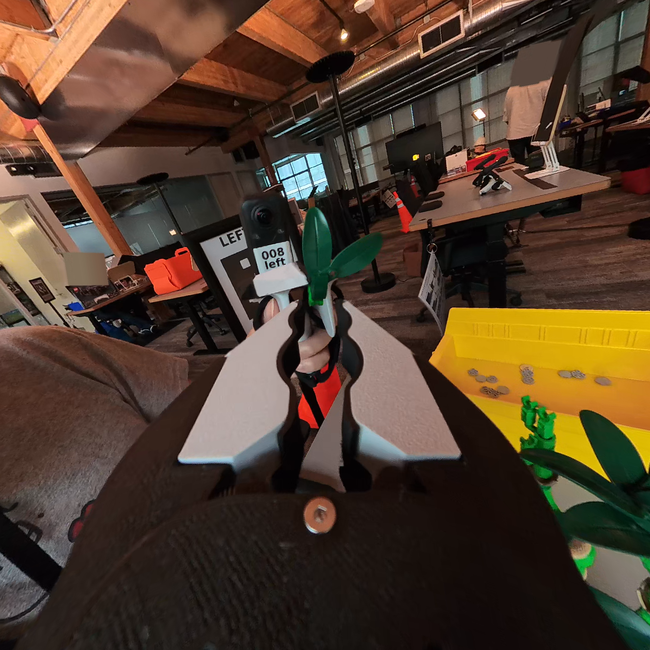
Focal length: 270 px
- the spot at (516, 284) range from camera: 7.0 ft
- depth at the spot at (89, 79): 9.6 ft
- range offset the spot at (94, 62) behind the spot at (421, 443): 8.9 ft
